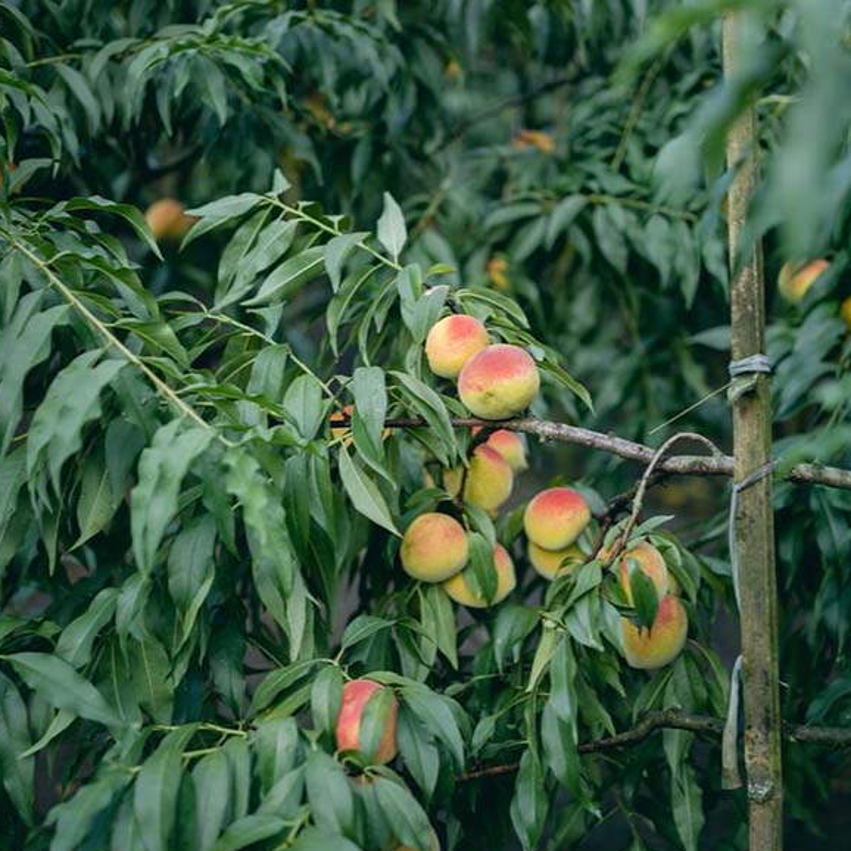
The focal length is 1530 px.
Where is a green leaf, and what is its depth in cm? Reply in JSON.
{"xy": [162, 485], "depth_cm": 109.1}
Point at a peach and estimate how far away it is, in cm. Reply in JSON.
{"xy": [357, 719], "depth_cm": 127.6}
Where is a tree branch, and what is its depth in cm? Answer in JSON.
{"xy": [725, 470], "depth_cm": 132.4}
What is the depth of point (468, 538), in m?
1.439
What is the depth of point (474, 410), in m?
1.406
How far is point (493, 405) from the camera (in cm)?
139.2
